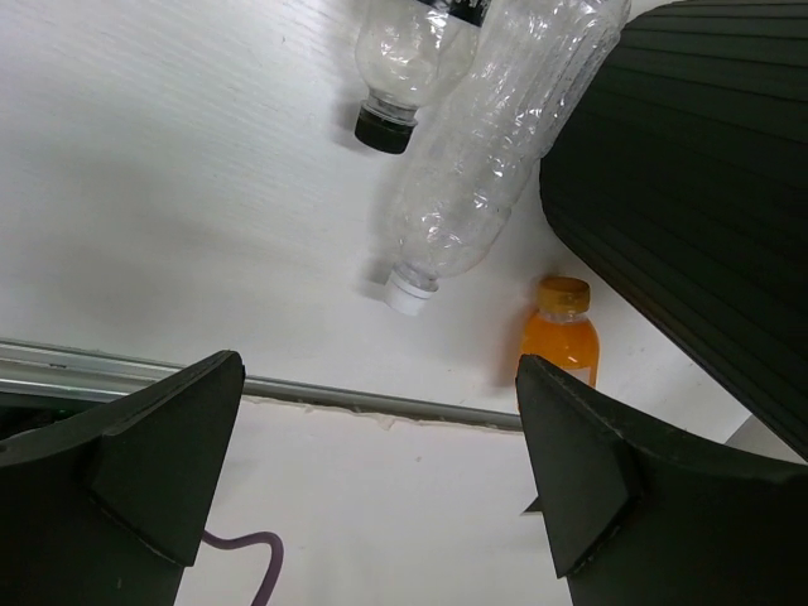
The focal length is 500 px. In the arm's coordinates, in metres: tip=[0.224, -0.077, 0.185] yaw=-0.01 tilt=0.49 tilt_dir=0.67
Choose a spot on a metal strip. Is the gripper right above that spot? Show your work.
Metal strip: pixel (48, 371)
Where the gripper would land: (270, 179)
Gap right in the image ≈ -0.150 m
Gap up in the image ≈ -0.104 m
Image right, in the arm's axes = (cos(yaw), sin(yaw)) = (cos(-0.01), sin(-0.01)) = (1.000, -0.010)
Image up, in the arm's axes = (-sin(yaw), cos(yaw)) = (0.010, 1.000)
Move = gap right × image right + gap up × image up = -0.150 × (1.000, -0.010) + (-0.104) × (0.010, 1.000) = (-0.151, -0.102) m
Target = tip + move = (0.224, -0.077) + (-0.151, -0.102) = (0.073, -0.179) m
Length of the move = √((-0.151)² + (-0.102)²) = 0.182 m
Lined up (within 0.02 m)? 0.182 ≥ 0.02, so no
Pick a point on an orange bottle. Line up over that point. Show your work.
Orange bottle: pixel (559, 333)
Where the gripper would land: (270, 179)
Gap right in the image ≈ 0.198 m
Gap up in the image ≈ -0.135 m
Image right, in the arm's axes = (cos(yaw), sin(yaw)) = (cos(-0.01), sin(-0.01)) = (1.000, -0.010)
Image up, in the arm's axes = (-sin(yaw), cos(yaw)) = (0.010, 1.000)
Move = gap right × image right + gap up × image up = 0.198 × (1.000, -0.010) + (-0.135) × (0.010, 1.000) = (0.197, -0.137) m
Target = tip + move = (0.224, -0.077) + (0.197, -0.137) = (0.421, -0.214) m
Length of the move = √(0.197² + (-0.137)²) = 0.240 m
Lined up before the move (within 0.02 m)? 0.240 ≥ 0.02, so no
